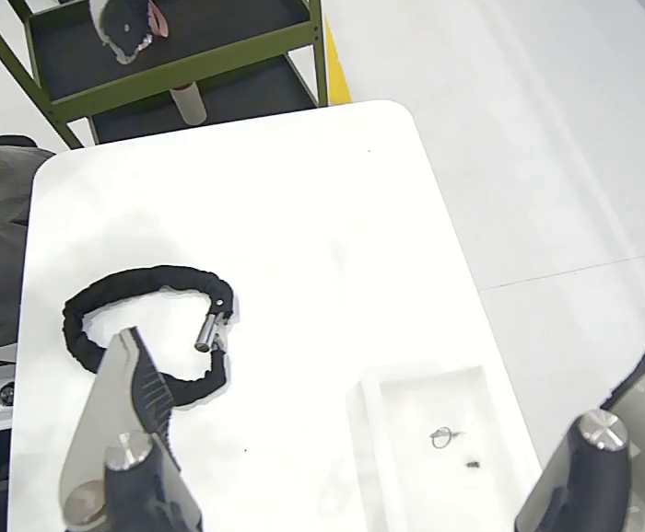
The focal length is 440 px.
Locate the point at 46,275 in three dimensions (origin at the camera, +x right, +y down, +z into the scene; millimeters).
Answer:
(-371, 15, 637)

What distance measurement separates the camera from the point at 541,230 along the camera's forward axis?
124.6 cm

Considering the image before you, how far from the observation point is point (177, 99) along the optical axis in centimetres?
125.9

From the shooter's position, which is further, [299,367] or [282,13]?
[282,13]

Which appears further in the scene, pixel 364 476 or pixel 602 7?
pixel 602 7

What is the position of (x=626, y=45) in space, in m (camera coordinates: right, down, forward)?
(1.177, -0.878, 1.610)

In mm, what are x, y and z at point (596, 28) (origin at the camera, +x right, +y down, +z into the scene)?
(1077, -954, 1657)

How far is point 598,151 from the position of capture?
1375 mm

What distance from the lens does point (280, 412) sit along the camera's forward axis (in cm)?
52.2

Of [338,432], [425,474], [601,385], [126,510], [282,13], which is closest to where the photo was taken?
[126,510]

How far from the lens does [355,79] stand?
1558 millimetres

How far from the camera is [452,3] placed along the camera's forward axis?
174.4cm

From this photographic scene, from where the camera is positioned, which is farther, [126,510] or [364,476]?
[364,476]

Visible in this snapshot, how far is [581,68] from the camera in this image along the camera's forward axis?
1554mm

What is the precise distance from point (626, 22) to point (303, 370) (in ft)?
6.679

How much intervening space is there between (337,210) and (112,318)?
0.329 meters

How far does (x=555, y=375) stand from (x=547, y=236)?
0.425 meters

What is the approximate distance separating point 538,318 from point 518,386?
0.658ft

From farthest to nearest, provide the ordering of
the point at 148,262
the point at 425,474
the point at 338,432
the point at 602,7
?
the point at 602,7 > the point at 148,262 > the point at 338,432 > the point at 425,474

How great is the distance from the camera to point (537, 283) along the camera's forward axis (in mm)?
1169

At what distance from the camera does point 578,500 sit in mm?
64

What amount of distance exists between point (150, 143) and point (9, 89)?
52.57 inches

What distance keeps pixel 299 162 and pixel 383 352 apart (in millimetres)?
324
